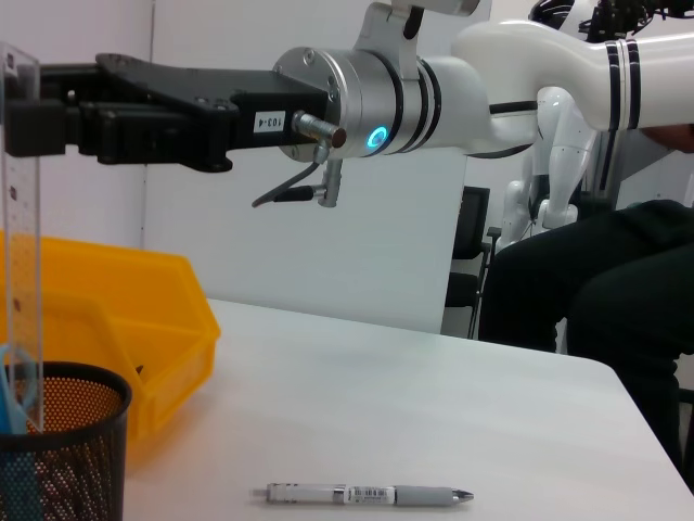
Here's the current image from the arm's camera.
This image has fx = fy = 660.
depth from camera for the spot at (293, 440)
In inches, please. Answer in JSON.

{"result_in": 19.9}

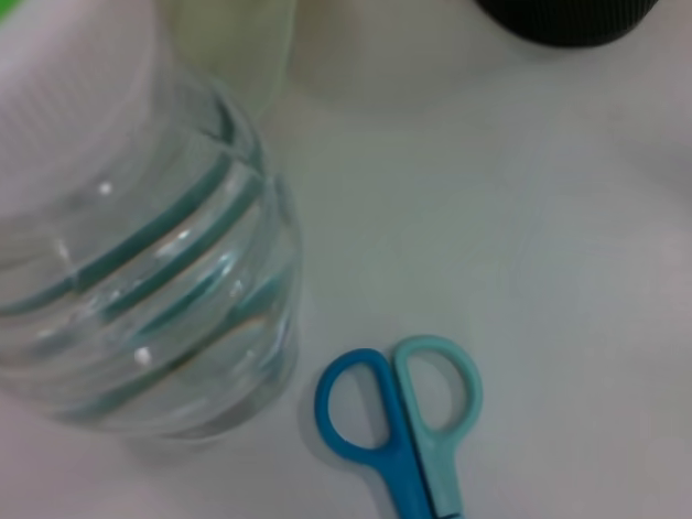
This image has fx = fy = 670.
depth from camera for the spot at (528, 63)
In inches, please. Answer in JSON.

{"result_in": 10.0}

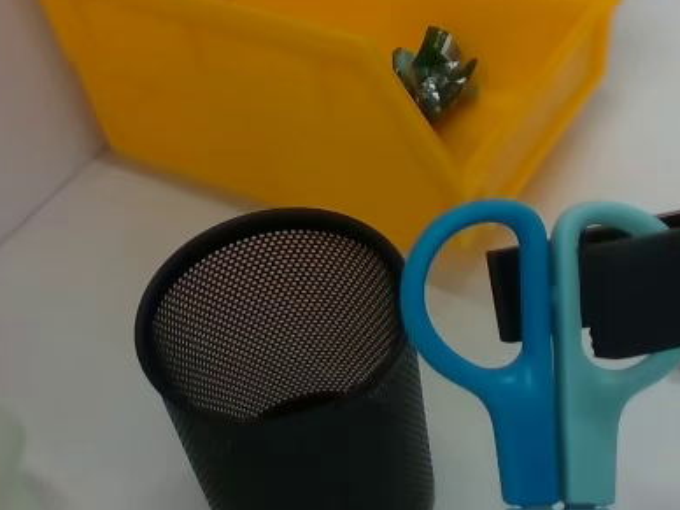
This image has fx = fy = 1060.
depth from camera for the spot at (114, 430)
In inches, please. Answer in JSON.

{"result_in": 16.2}

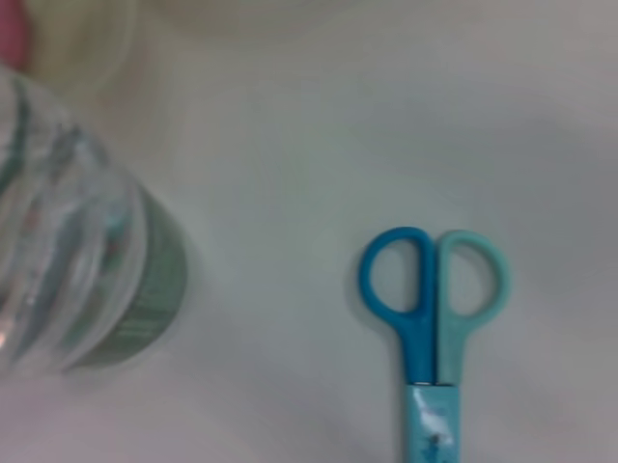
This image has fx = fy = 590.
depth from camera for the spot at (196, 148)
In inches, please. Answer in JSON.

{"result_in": 8.7}

